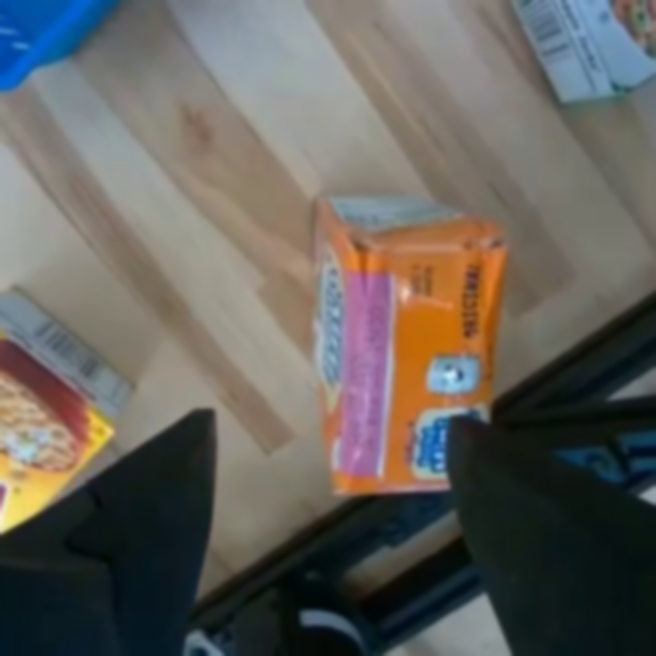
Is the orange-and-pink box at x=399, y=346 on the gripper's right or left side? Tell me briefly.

The orange-and-pink box at x=399, y=346? right.

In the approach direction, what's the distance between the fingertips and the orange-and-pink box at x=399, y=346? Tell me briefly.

0.036 m forward.

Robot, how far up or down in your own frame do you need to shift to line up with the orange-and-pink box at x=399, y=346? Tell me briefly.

0.004 m up in the tool frame.

